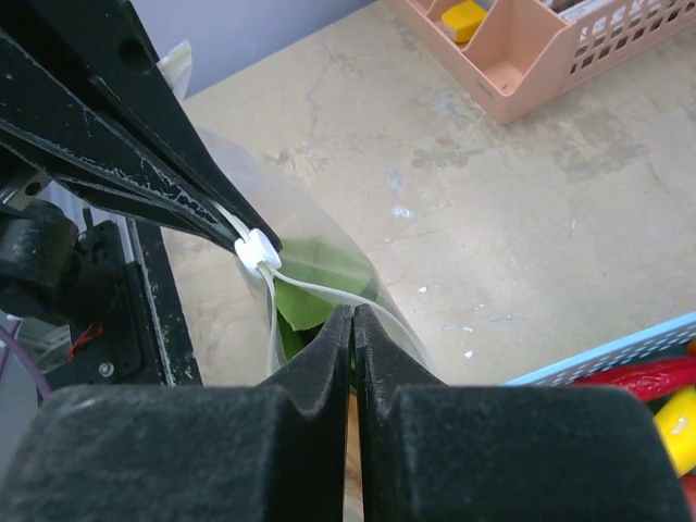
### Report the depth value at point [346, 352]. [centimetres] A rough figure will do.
~10 centimetres

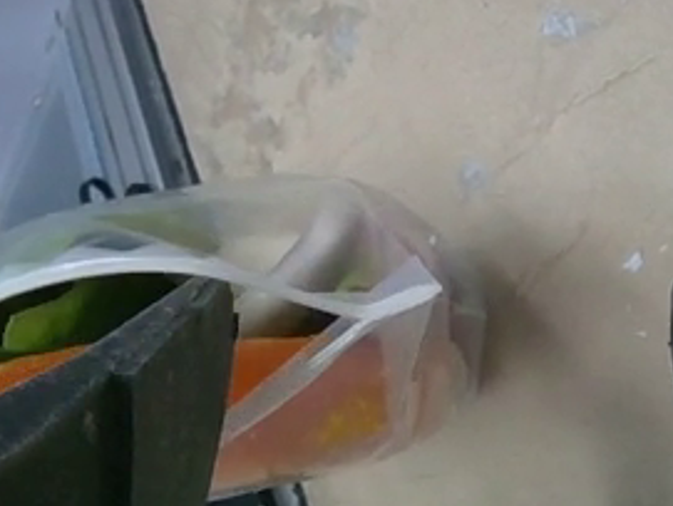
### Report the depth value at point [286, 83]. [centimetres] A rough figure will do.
~48 centimetres

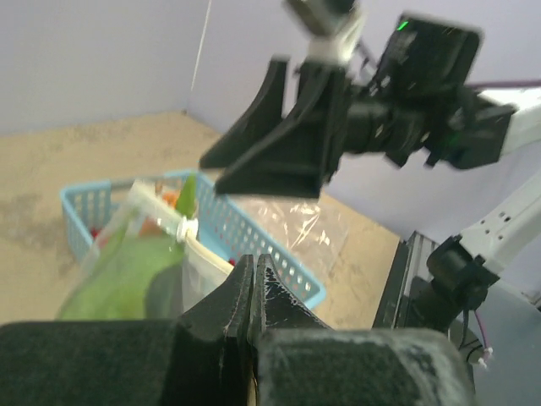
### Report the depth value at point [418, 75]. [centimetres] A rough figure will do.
~27 centimetres

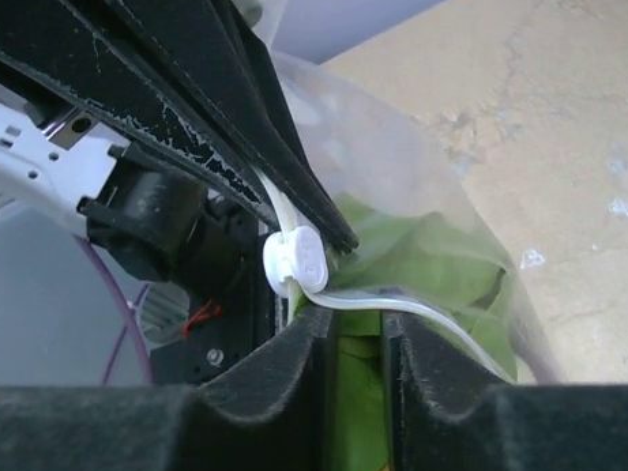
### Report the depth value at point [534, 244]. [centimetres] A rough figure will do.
~37 centimetres

